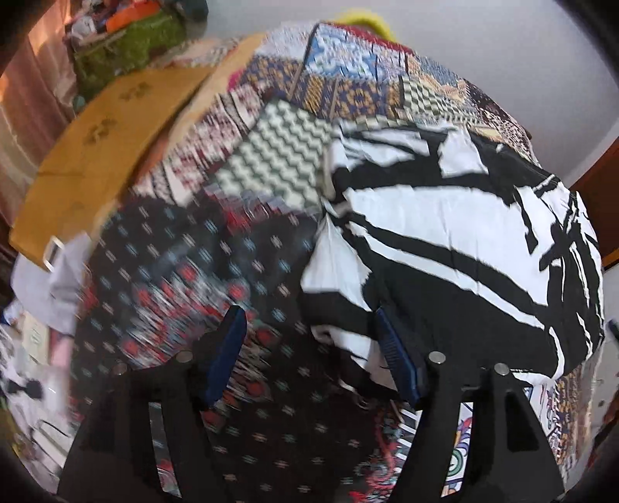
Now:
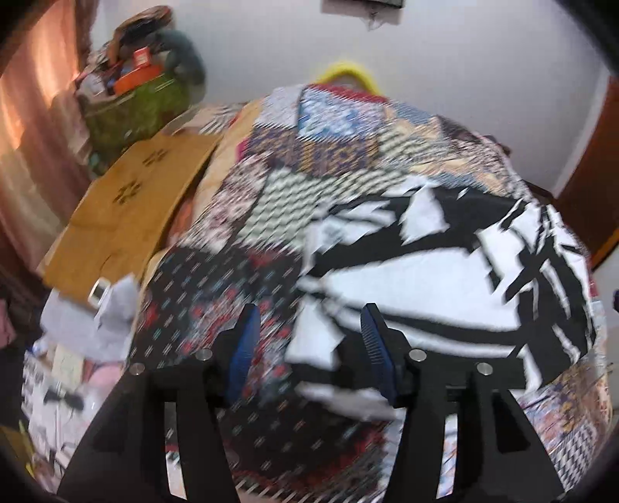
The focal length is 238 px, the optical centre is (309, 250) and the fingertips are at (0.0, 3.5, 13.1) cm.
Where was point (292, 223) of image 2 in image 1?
[289, 170]
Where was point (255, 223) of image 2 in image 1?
[239, 167]
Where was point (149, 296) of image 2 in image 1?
[88, 267]
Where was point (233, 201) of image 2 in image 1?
[213, 137]
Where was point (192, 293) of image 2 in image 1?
[138, 269]
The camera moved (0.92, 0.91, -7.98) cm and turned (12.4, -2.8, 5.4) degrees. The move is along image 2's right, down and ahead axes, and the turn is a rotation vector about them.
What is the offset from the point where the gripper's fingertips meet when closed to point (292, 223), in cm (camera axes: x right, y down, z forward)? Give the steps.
Same point in image 1: (289, 170)
Lens distortion: small
Corrected for the turn = (289, 170) rotated by (-12.4, 2.8, -5.4) degrees = (297, 226)
Disparity in x = 297 - 292 = 5 px, too small to triangulate
Depth by eye ≈ 33.2 cm
Right of the camera = (x - centre x) · depth / focal length = (292 - 309) · 33.2 / 238 = -2.4 cm
Down from the camera = (y - centre y) · depth / focal length = (223 - 250) · 33.2 / 238 = -3.8 cm
Offset = (right, down, depth) - fingertips = (-2.4, -3.8, 33.2) - (0.0, 3.5, 13.1) = (-2.4, -7.3, 20.1) cm
If I closed now, would that point be between the fingertips? no
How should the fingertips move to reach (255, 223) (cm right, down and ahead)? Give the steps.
Same point in image 1: (239, 167)
Lens distortion: small
Corrected for the turn = (239, 167) rotated by (-12.4, 2.8, -5.4) degrees = (250, 228)
Disparity in x = 250 - 255 = -5 px, too small to triangulate
Depth by eye ≈ 32.0 cm
Right of the camera ≈ -7.5 cm
Down from the camera ≈ -3.7 cm
Offset = (right, down, depth) - fingertips = (-7.5, -3.7, 32.0) - (0.0, 3.5, 13.1) = (-7.5, -7.2, 18.9) cm
If I closed now, would that point be between the fingertips? no
